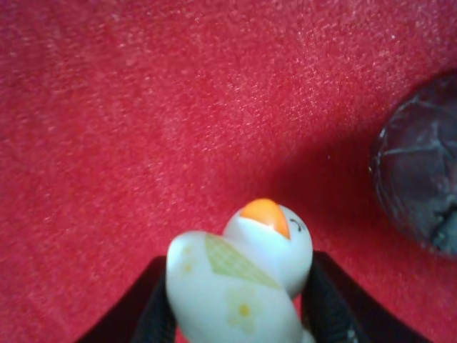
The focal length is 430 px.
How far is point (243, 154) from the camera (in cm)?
18.2
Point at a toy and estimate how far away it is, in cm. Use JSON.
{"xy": [233, 282], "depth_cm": 9.3}
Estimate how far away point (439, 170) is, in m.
0.12
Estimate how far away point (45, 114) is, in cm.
18.7
